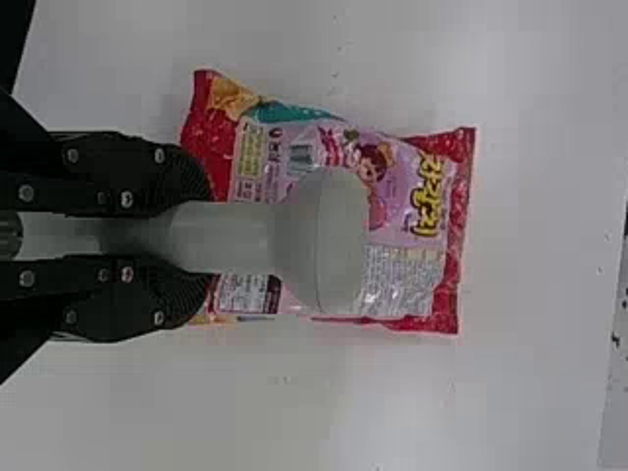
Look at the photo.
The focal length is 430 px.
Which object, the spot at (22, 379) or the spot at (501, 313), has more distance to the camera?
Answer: I'd go with the spot at (501, 313).
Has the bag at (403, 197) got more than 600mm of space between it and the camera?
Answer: no
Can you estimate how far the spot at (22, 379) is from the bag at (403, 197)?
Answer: Somewhere around 285mm.
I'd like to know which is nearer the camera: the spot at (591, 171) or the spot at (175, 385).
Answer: Going with the spot at (175, 385).
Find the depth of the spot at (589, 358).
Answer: About 453mm.
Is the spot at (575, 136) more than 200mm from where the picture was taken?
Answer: yes
